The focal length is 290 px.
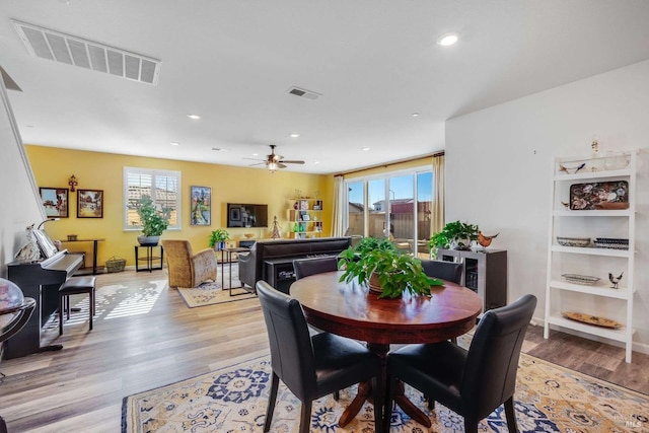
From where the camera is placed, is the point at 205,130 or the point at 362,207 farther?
the point at 362,207

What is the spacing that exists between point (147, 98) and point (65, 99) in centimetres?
99

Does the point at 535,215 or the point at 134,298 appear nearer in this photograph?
the point at 535,215

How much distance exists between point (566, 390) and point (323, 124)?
387cm

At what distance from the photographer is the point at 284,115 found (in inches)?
154

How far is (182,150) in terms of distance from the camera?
6.02 m

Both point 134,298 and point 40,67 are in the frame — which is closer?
point 40,67

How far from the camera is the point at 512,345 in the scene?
1.37 m

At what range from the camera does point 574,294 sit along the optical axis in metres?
3.07

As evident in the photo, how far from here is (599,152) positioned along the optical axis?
283 cm

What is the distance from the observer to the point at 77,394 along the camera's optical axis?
6.69 feet

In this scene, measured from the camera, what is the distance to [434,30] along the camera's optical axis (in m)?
2.11

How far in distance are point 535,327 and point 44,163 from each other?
8.68 m

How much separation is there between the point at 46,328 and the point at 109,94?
2636 mm

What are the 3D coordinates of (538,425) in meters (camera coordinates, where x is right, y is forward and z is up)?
(1.30, 1.77, -1.27)

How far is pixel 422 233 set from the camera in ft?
22.4

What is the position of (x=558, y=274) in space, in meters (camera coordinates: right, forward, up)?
(2.53, 3.15, -0.62)

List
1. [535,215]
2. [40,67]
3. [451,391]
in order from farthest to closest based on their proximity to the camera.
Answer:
[535,215] → [40,67] → [451,391]

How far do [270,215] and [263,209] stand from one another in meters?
0.31

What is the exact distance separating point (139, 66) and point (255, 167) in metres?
5.56

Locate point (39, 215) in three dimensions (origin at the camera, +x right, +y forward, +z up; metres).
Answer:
(-3.54, 3.62, 0.01)

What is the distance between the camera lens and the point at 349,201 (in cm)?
900

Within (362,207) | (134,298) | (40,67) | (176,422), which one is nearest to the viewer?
(176,422)
